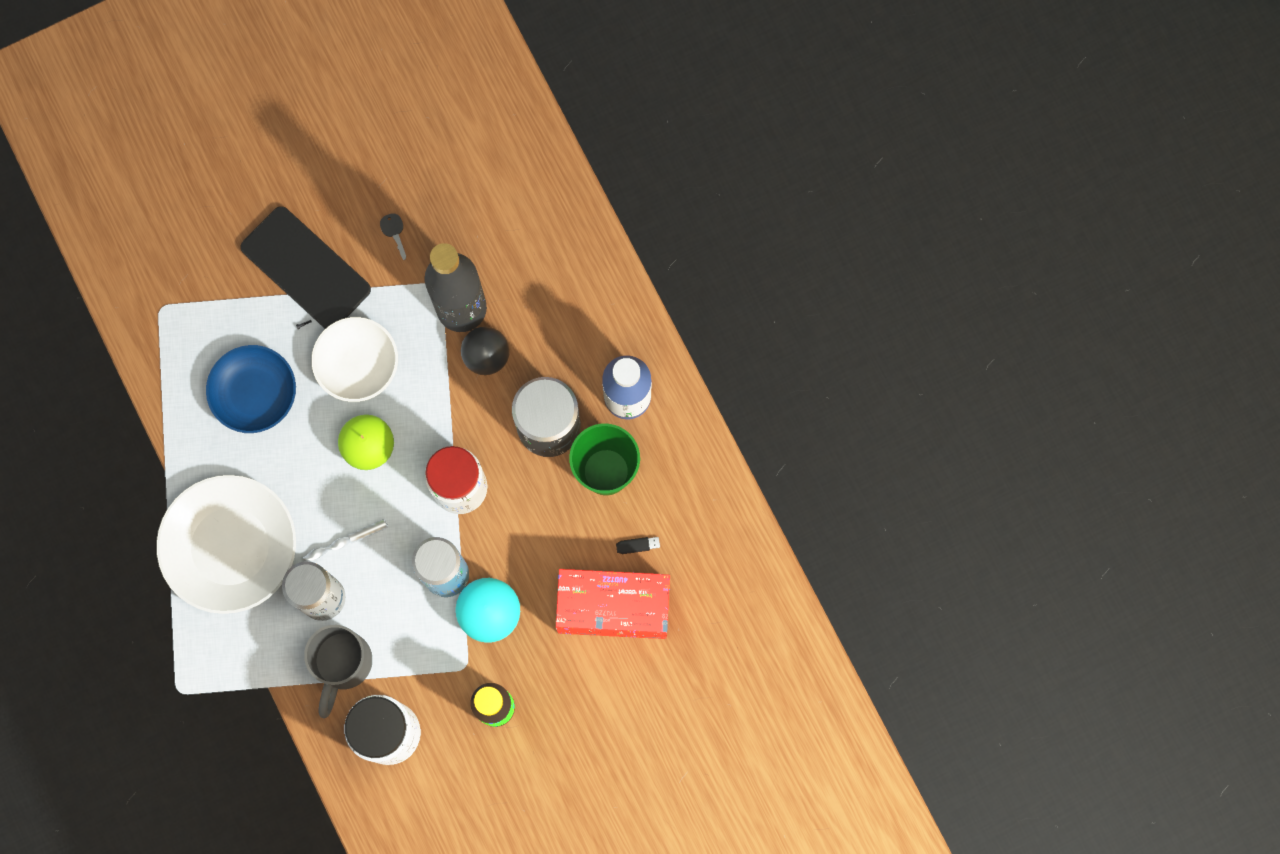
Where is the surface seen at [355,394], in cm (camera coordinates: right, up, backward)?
(-33.1, 3.8, -257.4)

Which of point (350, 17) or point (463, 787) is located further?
point (350, 17)

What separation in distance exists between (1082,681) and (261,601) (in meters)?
1.282

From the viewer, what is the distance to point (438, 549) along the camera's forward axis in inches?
95.21

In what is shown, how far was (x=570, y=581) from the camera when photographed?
8.100ft

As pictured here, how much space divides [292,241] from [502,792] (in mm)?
691

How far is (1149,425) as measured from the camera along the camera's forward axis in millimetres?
3269

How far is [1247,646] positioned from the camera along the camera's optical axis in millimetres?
3209

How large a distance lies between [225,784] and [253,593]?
739 millimetres

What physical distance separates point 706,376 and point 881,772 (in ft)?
3.029

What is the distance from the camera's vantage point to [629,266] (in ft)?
8.583

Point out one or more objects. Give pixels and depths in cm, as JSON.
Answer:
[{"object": "plate", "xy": [226, 544], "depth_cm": 255.1}, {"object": "bottle", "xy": [627, 387], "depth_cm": 246.5}]

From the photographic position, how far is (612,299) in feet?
8.559

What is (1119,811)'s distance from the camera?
10.389 ft

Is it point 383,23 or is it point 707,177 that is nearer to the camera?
point 383,23

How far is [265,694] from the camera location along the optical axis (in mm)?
3199

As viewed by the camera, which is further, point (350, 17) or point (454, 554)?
point (350, 17)

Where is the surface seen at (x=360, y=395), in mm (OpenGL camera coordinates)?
(-325, 37, -2571)
